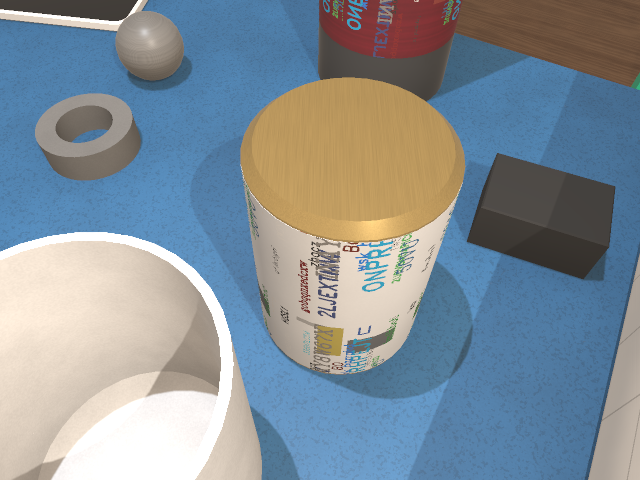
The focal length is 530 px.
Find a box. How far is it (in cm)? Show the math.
Location: (544, 216)
Edges: (480, 197), (609, 235)
Apparent size = sqrt((609 - 480)**2 + (235 - 197)**2) = 134 px
True size ~ 6.2 cm
Depth = focal length * true size / apparent size = 530 * 6.2 / 134 = 24.5 cm
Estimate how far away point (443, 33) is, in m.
0.313
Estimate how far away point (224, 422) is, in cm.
12.6
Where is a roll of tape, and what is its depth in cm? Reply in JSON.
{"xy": [84, 120], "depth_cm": 32.3}
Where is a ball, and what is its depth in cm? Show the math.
Location: (149, 45)
Edges: (149, 11), (149, 79)
Apparent size = 79 - 11 = 68 px
True size ~ 4.1 cm
Depth = focal length * true size / apparent size = 530 * 4.1 / 68 = 32.0 cm
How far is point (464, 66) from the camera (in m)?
0.376
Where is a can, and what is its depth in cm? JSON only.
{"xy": [347, 216], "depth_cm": 15.3}
